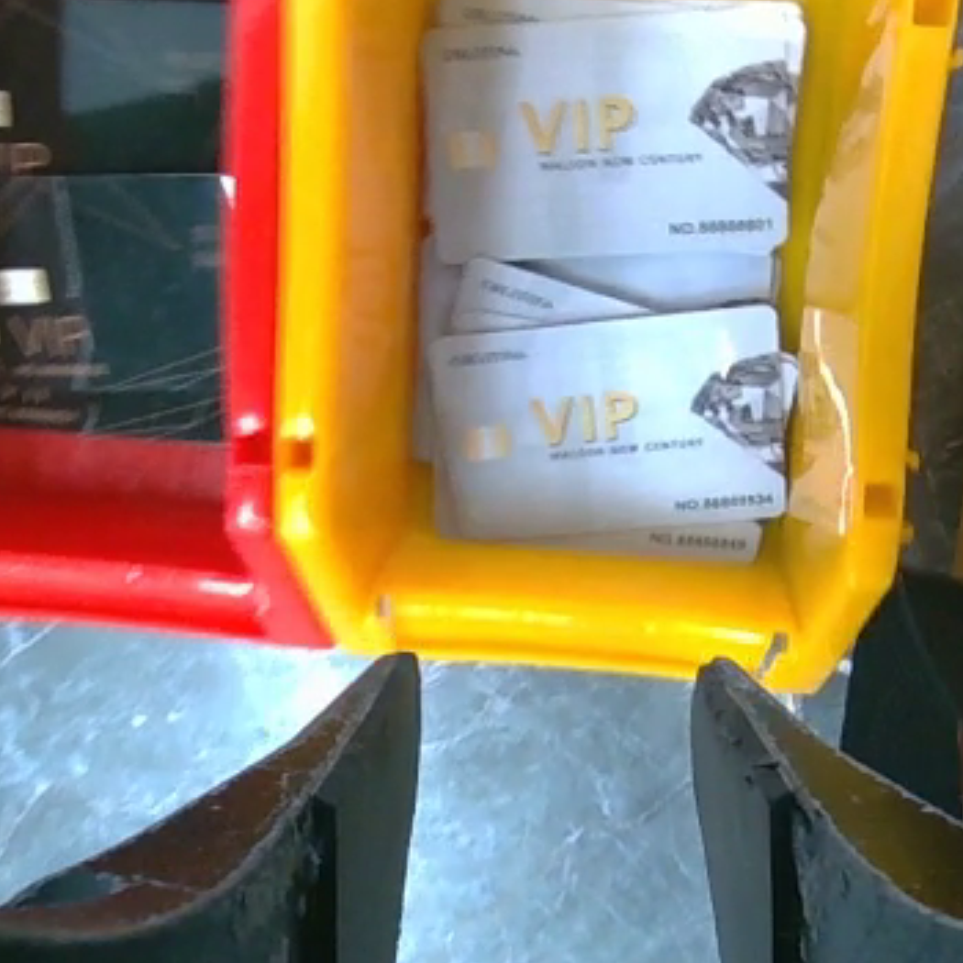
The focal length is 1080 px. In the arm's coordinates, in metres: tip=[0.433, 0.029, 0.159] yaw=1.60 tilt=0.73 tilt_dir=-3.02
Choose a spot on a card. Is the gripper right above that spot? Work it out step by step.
Card: at (587, 427)
Where the gripper would land: (597, 545)
Offset right in the image: about -0.003 m
Offset up in the image: about 0.029 m
Image right, in the arm's axes = (cos(yaw), sin(yaw)) = (cos(1.60), sin(1.60)) = (-0.029, 1.000)
Image up, in the arm's axes = (-sin(yaw), cos(yaw)) = (-1.000, -0.029)
Move = offset right * image right + offset up * image up = -0.003 * (-0.029, 1.000) + 0.029 * (-1.000, -0.029) = (-0.029, -0.004) m
New position = tip + move = (0.433, 0.029) + (-0.029, -0.004) = (0.404, 0.025) m
Distance to move = sqrt((-0.029)^2 + (-0.004)^2) = 0.029 m
Lined up (within 0.02 m)? 0.029 >= 0.02, so no
